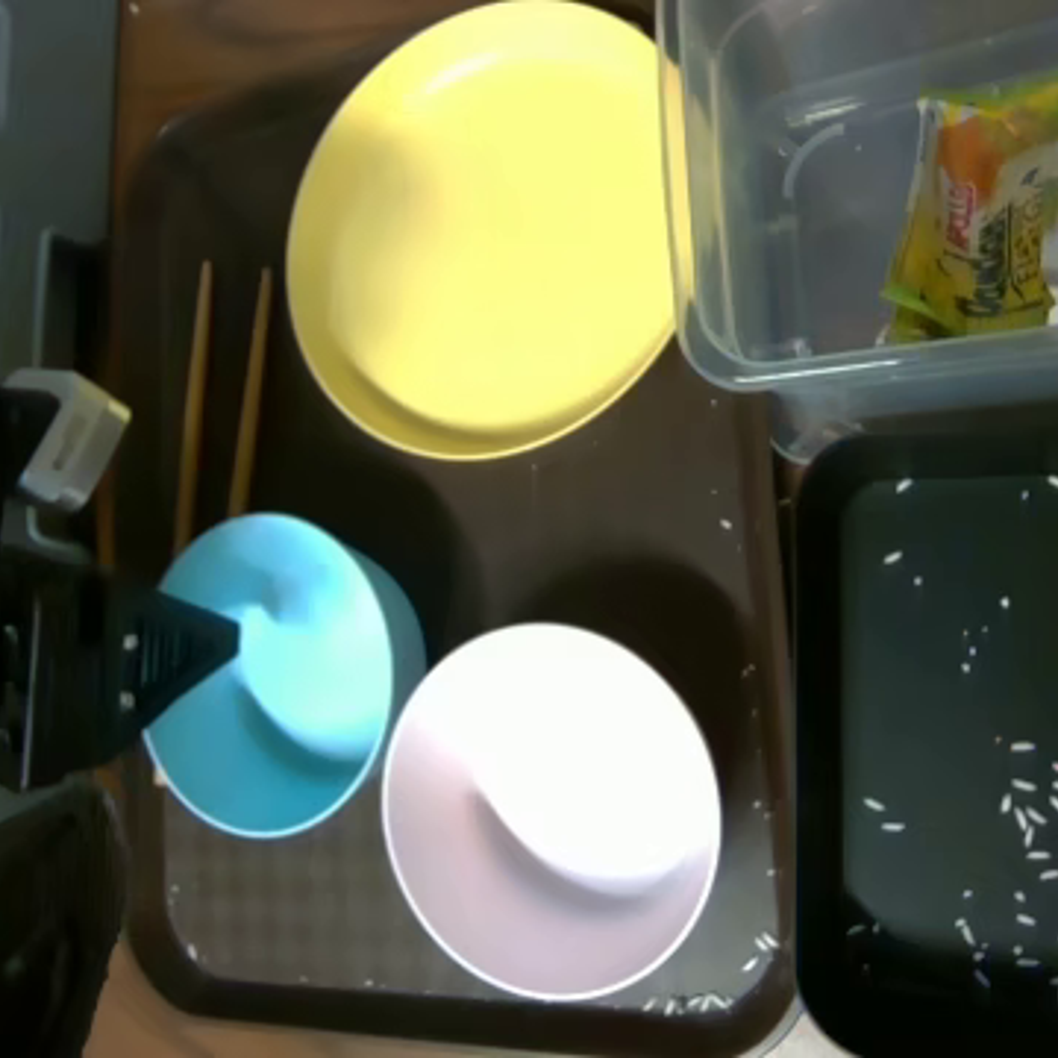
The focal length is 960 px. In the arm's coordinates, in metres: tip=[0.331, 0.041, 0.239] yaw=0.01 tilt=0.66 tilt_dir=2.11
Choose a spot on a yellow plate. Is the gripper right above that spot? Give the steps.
Yellow plate: pixel (477, 265)
Going straight down, the gripper lands at: (853, 718)
Error right in the image ~ -0.143 m
Error up in the image ~ 0.176 m
Image right, in the arm's axes = (cos(yaw), sin(yaw)) = (cos(0.01), sin(0.01)) = (1.000, 0.010)
Image up, in the arm's axes = (-sin(yaw), cos(yaw)) = (-0.010, 1.000)
Move = error right * image right + error up * image up = -0.143 * (1.000, 0.010) + 0.176 * (-0.010, 1.000) = (-0.145, 0.175) m
Goal = tip + move = (0.331, 0.041) + (-0.145, 0.175) = (0.186, 0.216) m
Distance to move = sqrt((-0.145)**2 + 0.175**2) = 0.227 m
Lined up (within 0.02 m)? 0.227 >= 0.02, so no
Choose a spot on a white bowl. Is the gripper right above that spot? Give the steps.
White bowl: pixel (548, 780)
Going straight down, the gripper lands at: (853, 718)
Error right in the image ~ -0.110 m
Error up in the image ~ -0.026 m
Image right, in the arm's axes = (cos(yaw), sin(yaw)) = (cos(0.01), sin(0.01)) = (1.000, 0.010)
Image up, in the arm's axes = (-sin(yaw), cos(yaw)) = (-0.010, 1.000)
Move = error right * image right + error up * image up = -0.110 * (1.000, 0.010) + (-0.026) * (-0.010, 1.000) = (-0.110, -0.027) m
Goal = tip + move = (0.331, 0.041) + (-0.110, -0.027) = (0.221, 0.014) m
Distance to move = sqrt((-0.110)**2 + (-0.027)**2) = 0.113 m
Lined up (within 0.02 m)? 0.113 >= 0.02, so no
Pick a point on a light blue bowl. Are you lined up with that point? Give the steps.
Light blue bowl: pixel (268, 739)
Going straight down, the gripper lands at: (853, 718)
Error right in the image ~ -0.236 m
Error up in the image ~ -0.017 m
Image right, in the arm's axes = (cos(yaw), sin(yaw)) = (cos(0.01), sin(0.01)) = (1.000, 0.010)
Image up, in the arm's axes = (-sin(yaw), cos(yaw)) = (-0.010, 1.000)
Move = error right * image right + error up * image up = -0.236 * (1.000, 0.010) + (-0.017) * (-0.010, 1.000) = (-0.236, -0.019) m
Goal = tip + move = (0.331, 0.041) + (-0.236, -0.019) = (0.095, 0.022) m
Distance to move = sqrt((-0.236)**2 + (-0.019)**2) = 0.237 m
Lined up (within 0.02 m)? 0.237 >= 0.02, so no
